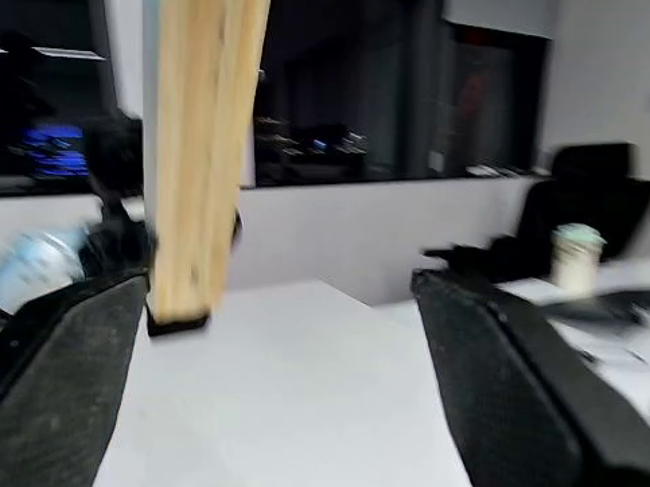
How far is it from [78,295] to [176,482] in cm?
43.3

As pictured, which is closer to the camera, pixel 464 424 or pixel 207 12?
pixel 464 424

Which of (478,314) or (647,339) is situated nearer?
(478,314)

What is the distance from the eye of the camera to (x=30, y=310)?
6.7 cm

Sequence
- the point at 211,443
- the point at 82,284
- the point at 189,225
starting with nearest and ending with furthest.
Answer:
the point at 82,284 → the point at 189,225 → the point at 211,443

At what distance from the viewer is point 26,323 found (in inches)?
2.52

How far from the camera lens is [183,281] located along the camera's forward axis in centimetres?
18.3

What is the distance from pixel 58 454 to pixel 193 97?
0.12 metres

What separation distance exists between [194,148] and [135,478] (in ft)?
1.36

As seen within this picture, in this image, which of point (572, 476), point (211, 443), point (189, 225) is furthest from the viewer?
point (211, 443)

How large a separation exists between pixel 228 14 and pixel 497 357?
13.7cm

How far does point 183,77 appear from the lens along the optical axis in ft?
0.47

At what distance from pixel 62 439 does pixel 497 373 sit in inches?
2.80

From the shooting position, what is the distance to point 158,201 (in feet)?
0.54

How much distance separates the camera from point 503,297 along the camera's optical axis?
0.248 ft

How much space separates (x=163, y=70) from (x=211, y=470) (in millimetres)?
432

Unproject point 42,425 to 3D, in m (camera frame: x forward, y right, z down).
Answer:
(0.058, -0.043, 0.028)

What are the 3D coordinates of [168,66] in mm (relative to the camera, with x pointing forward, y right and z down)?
(141, -55, -62)

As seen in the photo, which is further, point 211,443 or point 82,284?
point 211,443

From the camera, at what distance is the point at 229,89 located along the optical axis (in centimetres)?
15.4

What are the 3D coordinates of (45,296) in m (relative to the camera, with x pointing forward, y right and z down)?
(0.070, -0.050, 0.010)

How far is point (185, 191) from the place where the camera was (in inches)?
6.55

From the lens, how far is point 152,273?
7.00 inches
